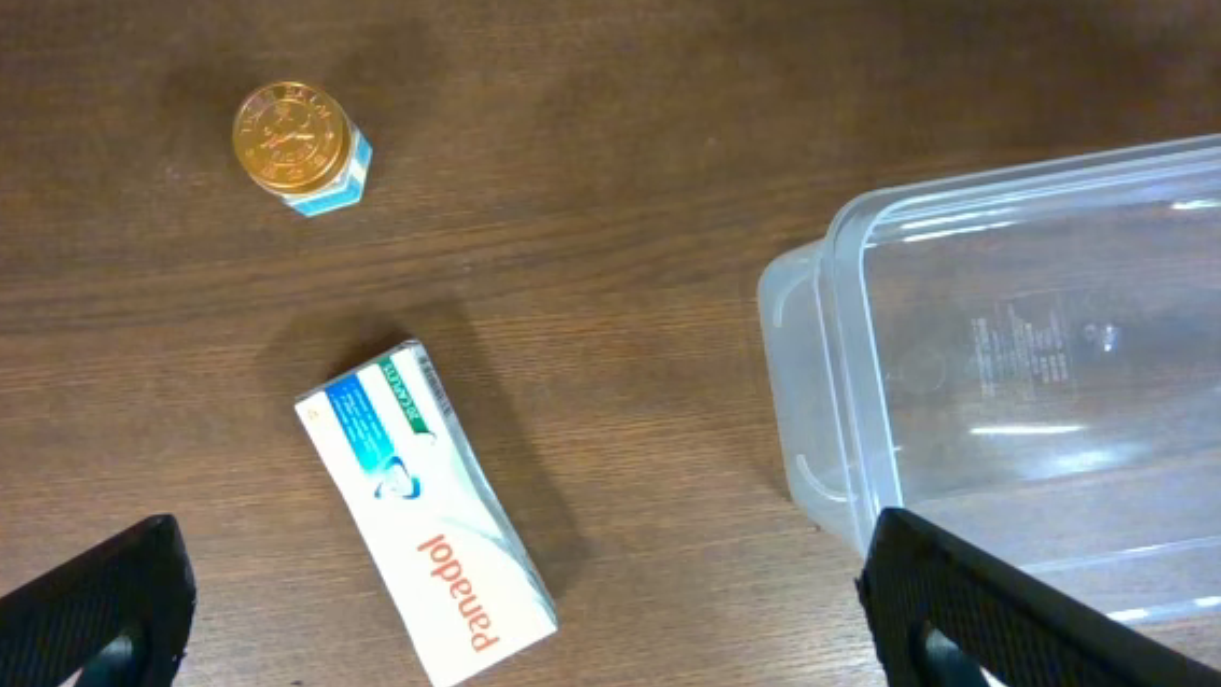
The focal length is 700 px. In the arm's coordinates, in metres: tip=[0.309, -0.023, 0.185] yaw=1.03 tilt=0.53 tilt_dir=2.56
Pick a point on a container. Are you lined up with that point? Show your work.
Container: pixel (993, 315)
Going straight down, the gripper lands at: (520, 419)
Gap right in the image ≈ 0.203 m
Gap up in the image ≈ 0.046 m
Image right, in the arm's axes = (cos(yaw), sin(yaw)) = (cos(1.03), sin(1.03)) = (0.515, 0.857)
Image up, in the arm's axes = (-sin(yaw), cos(yaw)) = (-0.857, 0.515)
Move = gap right × image right + gap up × image up = 0.203 × (0.515, 0.857) + 0.046 × (-0.857, 0.515) = (0.065, 0.198) m
Goal = tip + move = (0.309, -0.023) + (0.065, 0.198) = (0.374, 0.175) m
Distance to move = √(0.065² + 0.198²) = 0.208 m
Lined up (within 0.02 m)? 0.208 ≥ 0.02, so no
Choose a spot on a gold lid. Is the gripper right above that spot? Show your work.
Gold lid: pixel (289, 136)
Going straight down, the gripper lands at: (520, 419)
Gap right in the image ≈ -0.081 m
Gap up in the image ≈ 0.102 m
Image right, in the arm's axes = (cos(yaw), sin(yaw)) = (cos(1.03), sin(1.03)) = (0.515, 0.857)
Image up, in the arm's axes = (-sin(yaw), cos(yaw)) = (-0.857, 0.515)
Move = gap right × image right + gap up × image up = -0.081 × (0.515, 0.857) + 0.102 × (-0.857, 0.515) = (-0.129, -0.017) m
Goal = tip + move = (0.309, -0.023) + (-0.129, -0.017) = (0.180, -0.040) m
Distance to move = √((-0.129)² + (-0.017)²) = 0.130 m
Lined up (within 0.02 m)? 0.130 ≥ 0.02, so no
